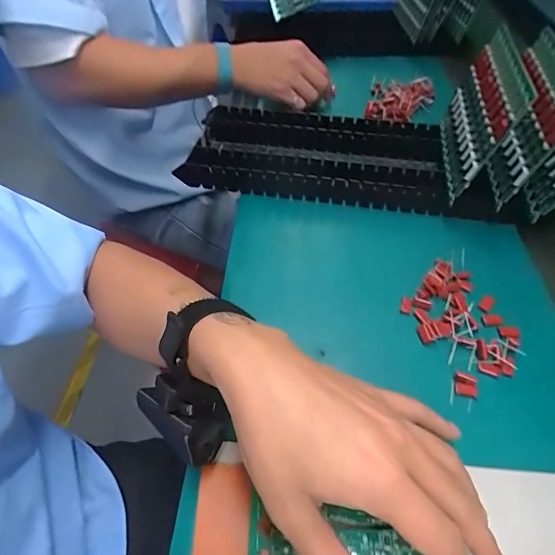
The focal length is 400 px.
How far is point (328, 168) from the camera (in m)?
0.47
